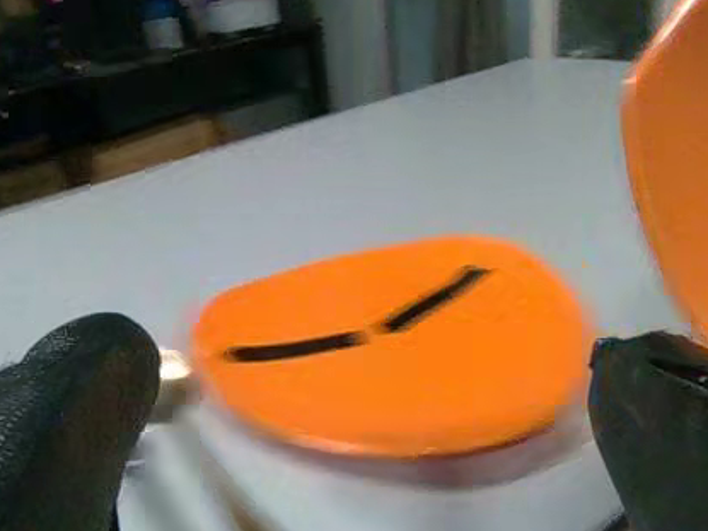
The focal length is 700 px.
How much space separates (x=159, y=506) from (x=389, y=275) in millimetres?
208

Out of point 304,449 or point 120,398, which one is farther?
point 304,449

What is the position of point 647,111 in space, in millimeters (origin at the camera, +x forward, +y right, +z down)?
(188, 77, -40)

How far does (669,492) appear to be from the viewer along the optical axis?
0.267ft

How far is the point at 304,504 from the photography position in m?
0.292

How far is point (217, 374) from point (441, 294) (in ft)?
0.474

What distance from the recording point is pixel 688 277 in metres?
0.188

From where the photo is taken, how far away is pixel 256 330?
15.89 inches

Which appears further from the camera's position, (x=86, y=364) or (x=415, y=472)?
(x=415, y=472)

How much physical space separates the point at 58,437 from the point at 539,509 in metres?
0.250

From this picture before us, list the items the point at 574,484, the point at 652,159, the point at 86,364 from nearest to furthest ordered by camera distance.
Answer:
the point at 86,364 → the point at 652,159 → the point at 574,484

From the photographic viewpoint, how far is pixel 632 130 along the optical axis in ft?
0.613

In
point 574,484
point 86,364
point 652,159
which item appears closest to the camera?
point 86,364

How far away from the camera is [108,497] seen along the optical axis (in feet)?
0.261

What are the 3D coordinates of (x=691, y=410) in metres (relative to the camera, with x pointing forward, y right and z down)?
(0.076, 0.036, 0.016)

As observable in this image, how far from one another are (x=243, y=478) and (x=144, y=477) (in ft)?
0.161

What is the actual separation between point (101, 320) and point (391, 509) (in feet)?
0.721

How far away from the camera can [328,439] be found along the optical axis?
1.034 ft

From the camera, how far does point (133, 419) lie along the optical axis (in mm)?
91

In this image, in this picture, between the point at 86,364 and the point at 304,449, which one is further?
the point at 304,449

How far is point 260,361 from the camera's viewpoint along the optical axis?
1.249 feet

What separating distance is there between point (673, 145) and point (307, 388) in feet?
0.715

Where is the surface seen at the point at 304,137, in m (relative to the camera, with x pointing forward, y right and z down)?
(0.897, -0.062, -0.163)
